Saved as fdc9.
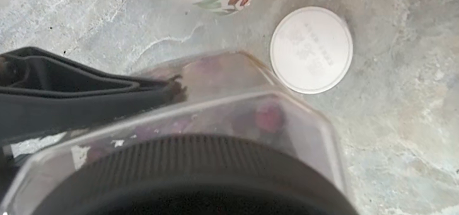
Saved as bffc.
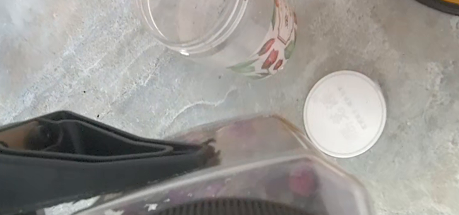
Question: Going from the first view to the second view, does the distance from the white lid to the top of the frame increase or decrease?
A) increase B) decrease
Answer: A) increase

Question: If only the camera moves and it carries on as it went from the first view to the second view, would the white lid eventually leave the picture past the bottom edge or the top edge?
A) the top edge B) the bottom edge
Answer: B) the bottom edge

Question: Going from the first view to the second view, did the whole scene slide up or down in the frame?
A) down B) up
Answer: A) down

